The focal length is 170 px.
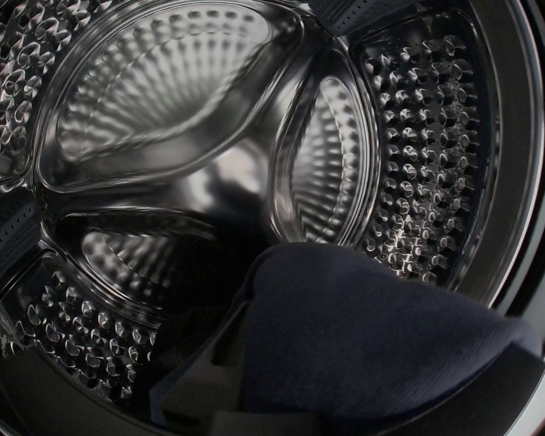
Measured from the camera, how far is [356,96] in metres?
0.224

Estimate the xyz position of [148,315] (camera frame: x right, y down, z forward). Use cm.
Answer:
(-18.9, 15.4, 21.0)

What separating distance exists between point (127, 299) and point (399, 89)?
49.5 cm

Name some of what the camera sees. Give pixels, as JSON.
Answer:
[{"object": "drum", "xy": [169, 88]}]

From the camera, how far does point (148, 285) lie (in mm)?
208

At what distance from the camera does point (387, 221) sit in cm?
26.6

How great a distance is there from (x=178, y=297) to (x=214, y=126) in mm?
236

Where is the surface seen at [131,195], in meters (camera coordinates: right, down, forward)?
(-0.139, -0.021, 0.139)

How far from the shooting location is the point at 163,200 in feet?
0.498

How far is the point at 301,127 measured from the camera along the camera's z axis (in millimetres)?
179

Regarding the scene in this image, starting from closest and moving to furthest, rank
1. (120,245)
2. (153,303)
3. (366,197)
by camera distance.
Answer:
1. (120,245)
2. (153,303)
3. (366,197)

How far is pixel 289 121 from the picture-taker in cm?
16.7

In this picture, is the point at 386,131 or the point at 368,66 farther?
the point at 386,131

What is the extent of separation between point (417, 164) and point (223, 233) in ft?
0.943

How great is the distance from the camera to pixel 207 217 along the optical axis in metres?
0.170

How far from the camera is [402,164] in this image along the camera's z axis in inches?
9.01

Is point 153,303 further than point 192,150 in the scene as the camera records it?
Yes

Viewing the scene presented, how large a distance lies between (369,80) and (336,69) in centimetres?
5.6
